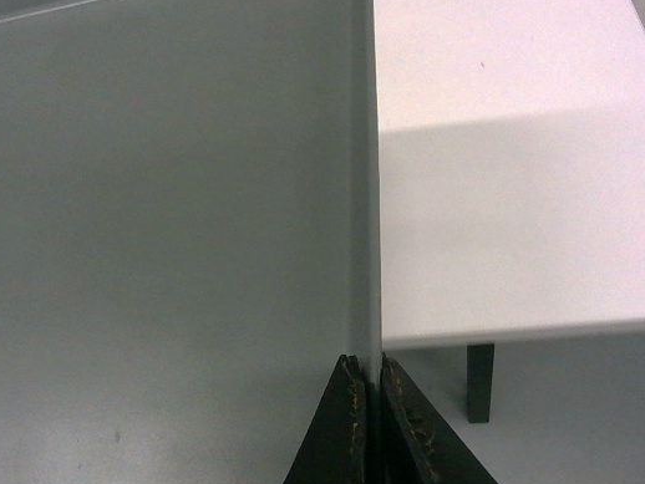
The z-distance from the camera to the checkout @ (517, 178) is 28 cm.
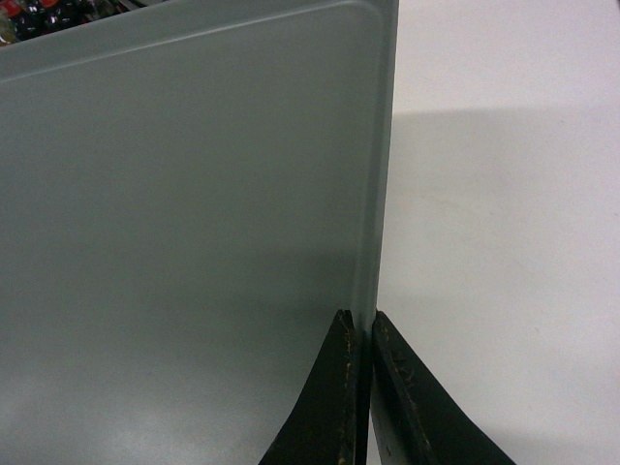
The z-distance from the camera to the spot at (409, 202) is 26 cm.
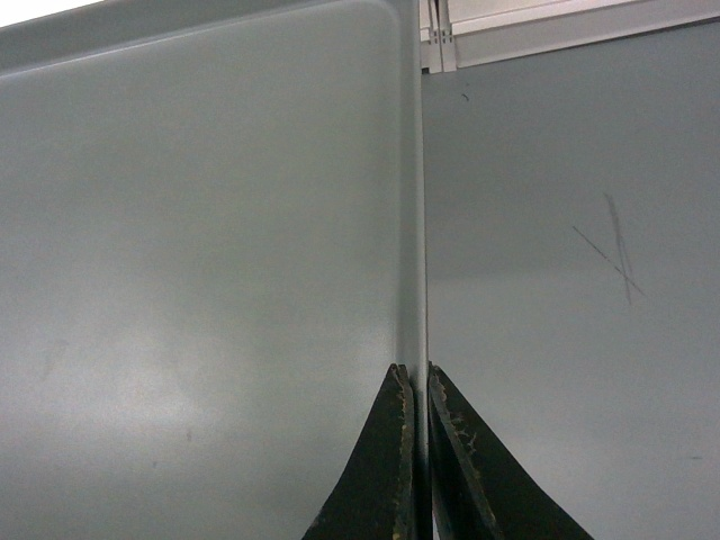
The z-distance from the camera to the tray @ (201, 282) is 13 cm.
